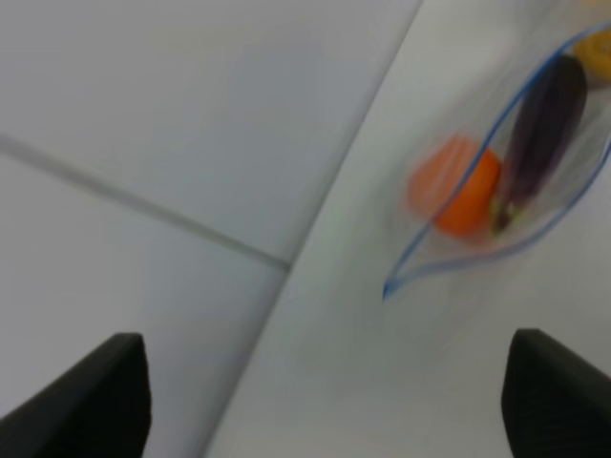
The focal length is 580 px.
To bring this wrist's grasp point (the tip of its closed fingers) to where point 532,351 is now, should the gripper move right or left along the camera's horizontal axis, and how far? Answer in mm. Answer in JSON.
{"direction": "right", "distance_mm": 38}

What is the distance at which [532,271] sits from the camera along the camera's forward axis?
440 mm

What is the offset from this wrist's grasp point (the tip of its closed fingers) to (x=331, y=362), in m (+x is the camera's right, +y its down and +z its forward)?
(0.016, 0.087, 0.400)

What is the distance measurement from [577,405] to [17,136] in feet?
1.458

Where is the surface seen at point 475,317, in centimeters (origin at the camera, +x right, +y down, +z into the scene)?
(12.9, 6.6, 45.5)

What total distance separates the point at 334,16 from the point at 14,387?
44.1 centimetres

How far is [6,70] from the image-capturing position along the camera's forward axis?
421 millimetres

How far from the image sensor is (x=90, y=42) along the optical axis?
1.437 ft

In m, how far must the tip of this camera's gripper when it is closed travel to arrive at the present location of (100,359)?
0.046

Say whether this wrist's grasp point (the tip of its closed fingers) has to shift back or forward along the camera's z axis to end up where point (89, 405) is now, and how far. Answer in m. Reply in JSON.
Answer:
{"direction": "back", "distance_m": 0.028}

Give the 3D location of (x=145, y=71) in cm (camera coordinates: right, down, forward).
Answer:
(-13.3, -13.0, 46.9)

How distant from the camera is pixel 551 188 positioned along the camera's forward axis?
0.450 metres

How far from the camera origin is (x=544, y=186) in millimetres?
453

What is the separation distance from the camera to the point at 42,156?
452 mm

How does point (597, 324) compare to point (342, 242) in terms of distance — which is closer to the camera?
point (597, 324)

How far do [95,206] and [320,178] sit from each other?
231mm

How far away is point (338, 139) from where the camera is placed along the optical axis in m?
0.610

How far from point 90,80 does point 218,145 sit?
12.2 centimetres

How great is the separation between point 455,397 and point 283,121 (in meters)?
0.295

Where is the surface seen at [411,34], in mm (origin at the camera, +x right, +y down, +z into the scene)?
(103, -202, 595)

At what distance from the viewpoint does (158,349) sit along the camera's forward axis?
571 millimetres

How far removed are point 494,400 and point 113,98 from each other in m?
0.372

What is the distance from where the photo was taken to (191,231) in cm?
54.6
